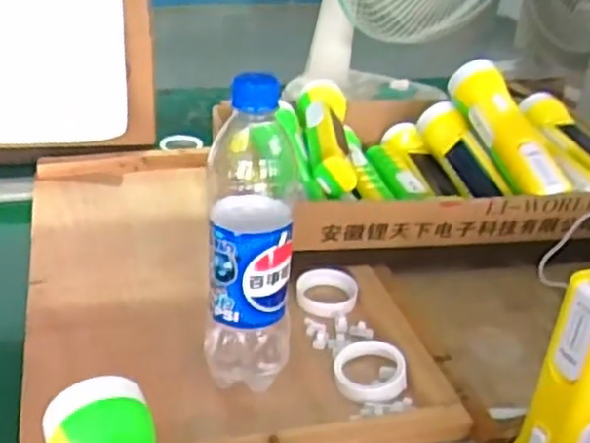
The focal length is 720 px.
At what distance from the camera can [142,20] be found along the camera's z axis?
78.6 cm

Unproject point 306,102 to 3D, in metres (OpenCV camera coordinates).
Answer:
(0.012, -0.126, 0.766)

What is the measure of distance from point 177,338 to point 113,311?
6.8cm

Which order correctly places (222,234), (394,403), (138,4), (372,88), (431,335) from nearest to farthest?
(222,234) → (394,403) → (431,335) → (138,4) → (372,88)

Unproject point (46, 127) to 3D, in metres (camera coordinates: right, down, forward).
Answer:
(-0.282, -0.107, 0.801)

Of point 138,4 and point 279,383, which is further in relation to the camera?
point 138,4

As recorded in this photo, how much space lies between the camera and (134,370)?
554mm

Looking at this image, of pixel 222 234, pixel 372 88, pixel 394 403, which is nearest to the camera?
pixel 222 234

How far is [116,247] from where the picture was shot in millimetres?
692

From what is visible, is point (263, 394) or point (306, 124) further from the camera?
point (306, 124)

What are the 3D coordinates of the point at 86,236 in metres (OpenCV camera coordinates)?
(-0.208, 0.015, 0.705)

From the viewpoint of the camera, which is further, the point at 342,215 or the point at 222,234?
the point at 342,215

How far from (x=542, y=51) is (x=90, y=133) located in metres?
0.810

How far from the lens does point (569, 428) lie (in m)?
0.424

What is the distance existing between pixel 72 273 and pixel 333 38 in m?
0.552

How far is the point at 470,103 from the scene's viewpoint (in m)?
0.744

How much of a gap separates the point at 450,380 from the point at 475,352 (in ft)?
0.157

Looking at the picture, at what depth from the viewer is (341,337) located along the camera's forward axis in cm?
59.7

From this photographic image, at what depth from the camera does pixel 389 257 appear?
0.695m

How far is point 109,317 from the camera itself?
603 mm

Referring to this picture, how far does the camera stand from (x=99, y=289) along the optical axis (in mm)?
635

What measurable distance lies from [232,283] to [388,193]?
26.1 cm

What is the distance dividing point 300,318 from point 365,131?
12.59 inches
